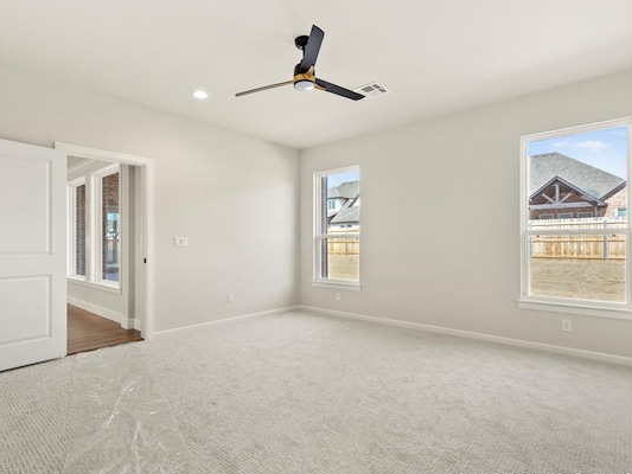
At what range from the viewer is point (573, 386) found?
301cm

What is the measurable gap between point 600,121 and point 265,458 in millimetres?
4236

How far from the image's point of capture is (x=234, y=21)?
2641mm

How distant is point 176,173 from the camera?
450cm

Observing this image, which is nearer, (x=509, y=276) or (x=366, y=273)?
(x=509, y=276)

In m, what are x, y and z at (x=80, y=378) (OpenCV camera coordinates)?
(-2.02, 1.21, 2.94)

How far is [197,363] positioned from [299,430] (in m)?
1.55

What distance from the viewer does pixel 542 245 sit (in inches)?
162

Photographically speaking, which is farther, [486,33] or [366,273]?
[366,273]

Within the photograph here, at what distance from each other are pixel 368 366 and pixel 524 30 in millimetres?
3045

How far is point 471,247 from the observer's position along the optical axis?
450 cm

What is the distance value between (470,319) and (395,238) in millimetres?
1397

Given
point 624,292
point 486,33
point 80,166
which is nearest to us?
point 486,33

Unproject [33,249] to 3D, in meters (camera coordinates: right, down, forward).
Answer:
(-2.65, 0.12, 3.21)

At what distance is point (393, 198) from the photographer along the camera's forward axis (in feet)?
17.0

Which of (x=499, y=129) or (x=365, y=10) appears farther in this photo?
(x=499, y=129)

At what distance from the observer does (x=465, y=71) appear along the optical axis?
3534mm

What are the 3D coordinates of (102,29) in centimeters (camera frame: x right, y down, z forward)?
(-164, -159, 267)

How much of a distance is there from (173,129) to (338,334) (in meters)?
3.32

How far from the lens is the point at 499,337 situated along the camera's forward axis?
168 inches

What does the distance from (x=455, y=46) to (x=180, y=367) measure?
368 cm

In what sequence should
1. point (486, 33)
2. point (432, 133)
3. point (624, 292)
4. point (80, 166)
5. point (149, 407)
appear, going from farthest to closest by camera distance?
point (80, 166)
point (432, 133)
point (624, 292)
point (486, 33)
point (149, 407)

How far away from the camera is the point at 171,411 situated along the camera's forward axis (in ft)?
7.85
